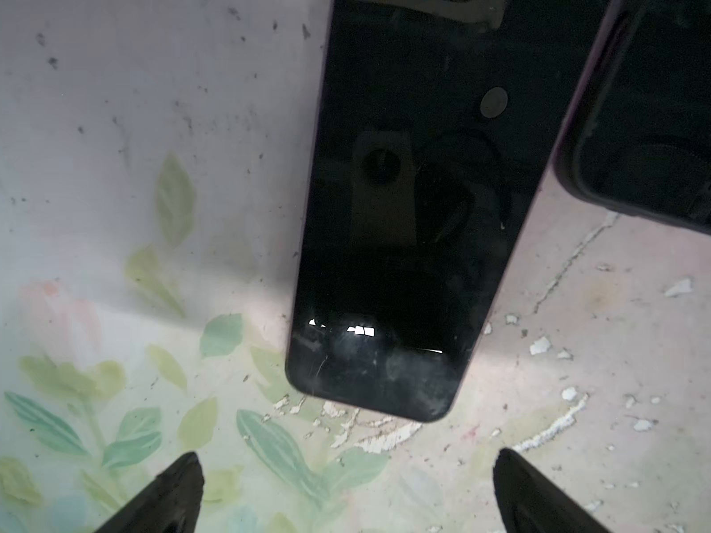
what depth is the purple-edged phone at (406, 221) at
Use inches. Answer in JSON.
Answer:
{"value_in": 4.1}
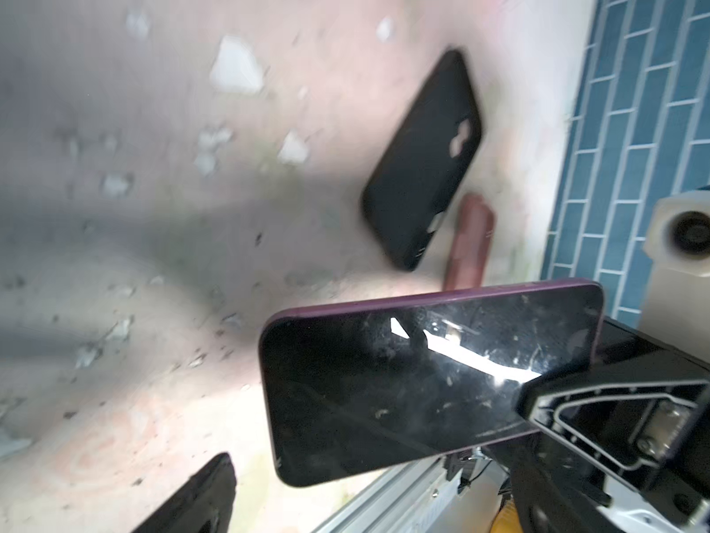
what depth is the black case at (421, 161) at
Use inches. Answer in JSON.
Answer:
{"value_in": 9.0}
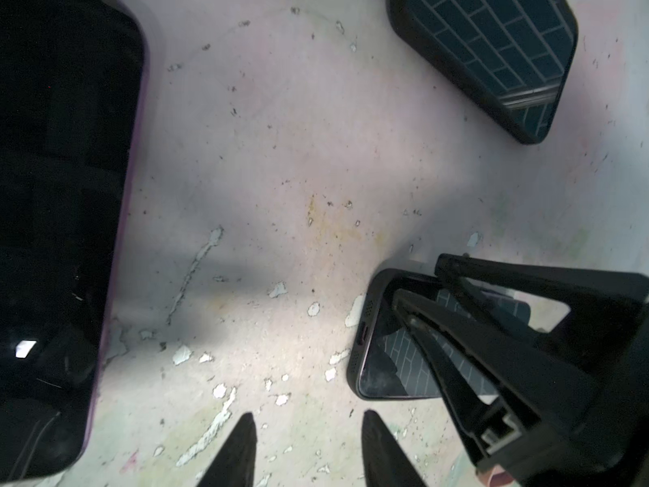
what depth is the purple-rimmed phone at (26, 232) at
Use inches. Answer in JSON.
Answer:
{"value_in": 3.0}
